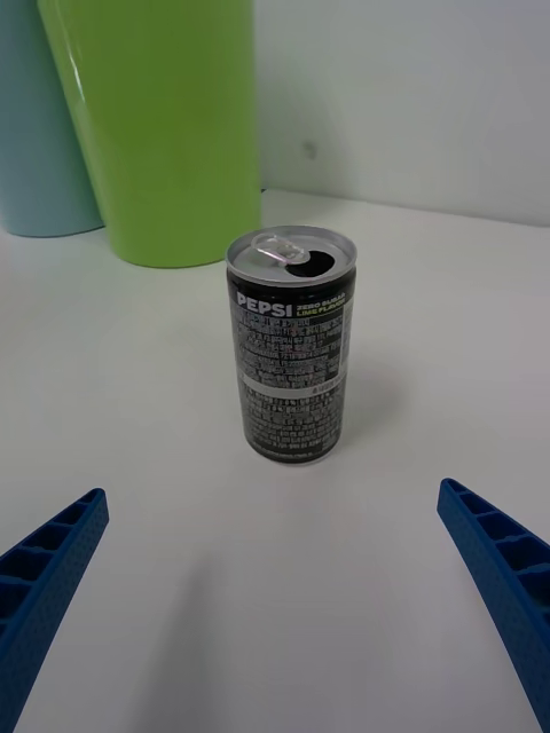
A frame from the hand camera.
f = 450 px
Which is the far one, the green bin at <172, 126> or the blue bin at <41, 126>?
blue bin
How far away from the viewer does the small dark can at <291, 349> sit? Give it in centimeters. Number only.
17.7
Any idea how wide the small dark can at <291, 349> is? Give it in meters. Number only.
0.049
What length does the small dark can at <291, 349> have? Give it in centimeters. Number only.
11.0
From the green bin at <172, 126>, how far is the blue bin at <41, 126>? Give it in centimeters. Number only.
15.3
